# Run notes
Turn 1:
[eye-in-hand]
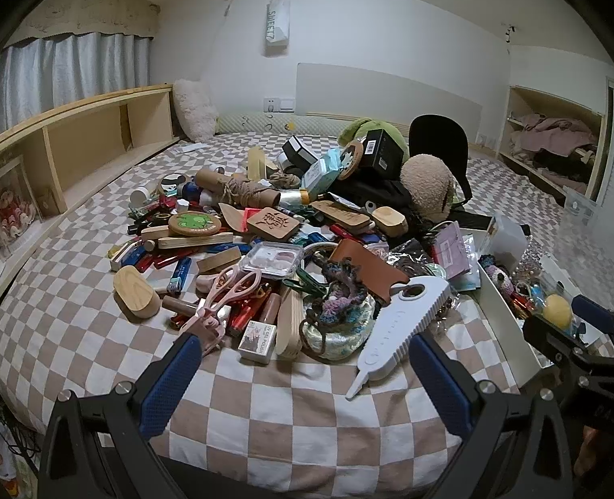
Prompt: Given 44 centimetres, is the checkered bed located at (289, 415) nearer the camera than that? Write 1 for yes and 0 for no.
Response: 1

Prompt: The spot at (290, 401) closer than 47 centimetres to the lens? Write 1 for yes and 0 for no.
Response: 1

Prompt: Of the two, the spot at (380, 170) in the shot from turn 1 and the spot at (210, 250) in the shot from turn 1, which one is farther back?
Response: spot at (380, 170) in the shot from turn 1

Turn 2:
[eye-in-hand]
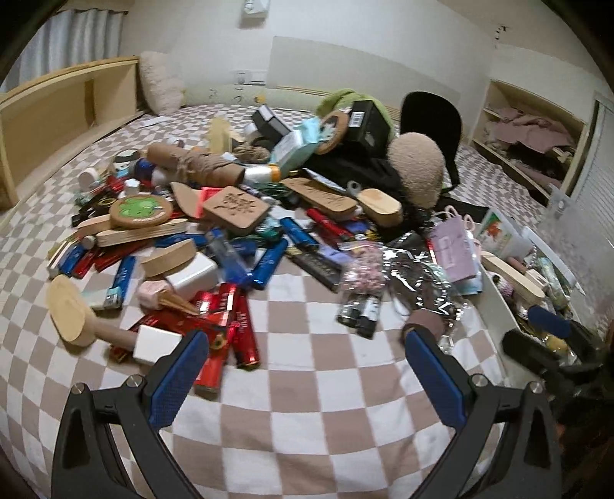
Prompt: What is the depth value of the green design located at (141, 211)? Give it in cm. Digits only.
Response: 25.6

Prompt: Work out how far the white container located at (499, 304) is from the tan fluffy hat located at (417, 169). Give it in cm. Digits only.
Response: 26.9

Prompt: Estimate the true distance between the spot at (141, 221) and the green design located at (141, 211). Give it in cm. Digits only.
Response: 2.8

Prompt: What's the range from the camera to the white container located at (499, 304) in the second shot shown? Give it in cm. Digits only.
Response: 22.4

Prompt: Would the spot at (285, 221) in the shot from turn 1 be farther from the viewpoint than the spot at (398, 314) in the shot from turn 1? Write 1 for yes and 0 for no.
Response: 1

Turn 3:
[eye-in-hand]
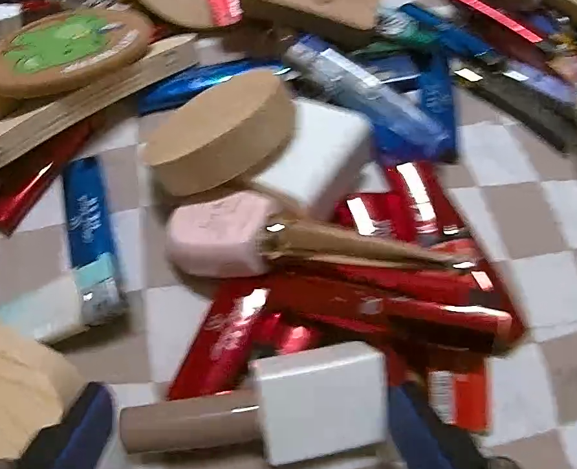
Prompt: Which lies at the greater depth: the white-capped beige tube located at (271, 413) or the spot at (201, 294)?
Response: spot at (201, 294)

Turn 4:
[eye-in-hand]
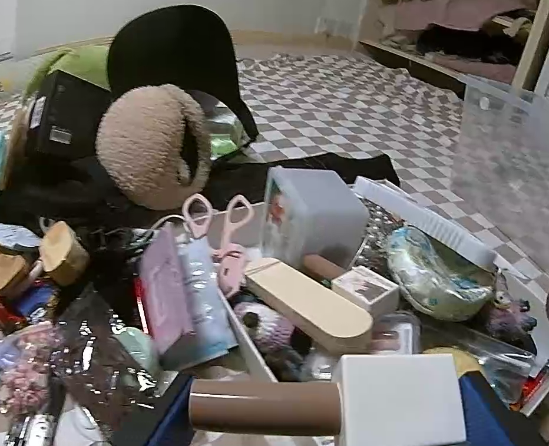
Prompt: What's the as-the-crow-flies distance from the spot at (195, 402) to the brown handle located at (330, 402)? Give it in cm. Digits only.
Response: 3.9

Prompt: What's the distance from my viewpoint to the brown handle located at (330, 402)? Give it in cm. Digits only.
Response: 9.3

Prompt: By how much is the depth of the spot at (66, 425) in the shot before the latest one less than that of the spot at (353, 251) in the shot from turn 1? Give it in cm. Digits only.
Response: 25.6

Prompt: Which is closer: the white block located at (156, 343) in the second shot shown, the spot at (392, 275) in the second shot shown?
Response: white block located at (156, 343) in the second shot shown

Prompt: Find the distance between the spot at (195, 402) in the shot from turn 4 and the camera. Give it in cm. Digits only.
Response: 9.4

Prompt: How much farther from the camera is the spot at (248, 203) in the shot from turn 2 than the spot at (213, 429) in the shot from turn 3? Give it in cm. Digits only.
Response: 19.9

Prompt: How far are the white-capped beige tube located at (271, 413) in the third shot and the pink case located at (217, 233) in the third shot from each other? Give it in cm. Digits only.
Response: 6.3

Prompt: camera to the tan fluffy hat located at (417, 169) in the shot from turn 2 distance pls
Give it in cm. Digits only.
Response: 36.8

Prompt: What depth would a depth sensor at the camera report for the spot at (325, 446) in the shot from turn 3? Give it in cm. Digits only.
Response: 10.8

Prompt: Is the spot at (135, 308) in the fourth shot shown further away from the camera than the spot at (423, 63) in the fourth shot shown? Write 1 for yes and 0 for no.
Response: 0

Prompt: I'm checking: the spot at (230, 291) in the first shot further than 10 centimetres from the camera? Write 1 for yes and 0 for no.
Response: 1

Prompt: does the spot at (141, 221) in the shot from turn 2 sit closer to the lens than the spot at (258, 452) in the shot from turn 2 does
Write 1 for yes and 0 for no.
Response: 0

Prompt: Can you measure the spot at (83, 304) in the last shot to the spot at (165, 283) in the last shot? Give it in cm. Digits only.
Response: 7.4

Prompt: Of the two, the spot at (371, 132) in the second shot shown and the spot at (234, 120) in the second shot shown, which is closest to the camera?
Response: spot at (371, 132) in the second shot shown

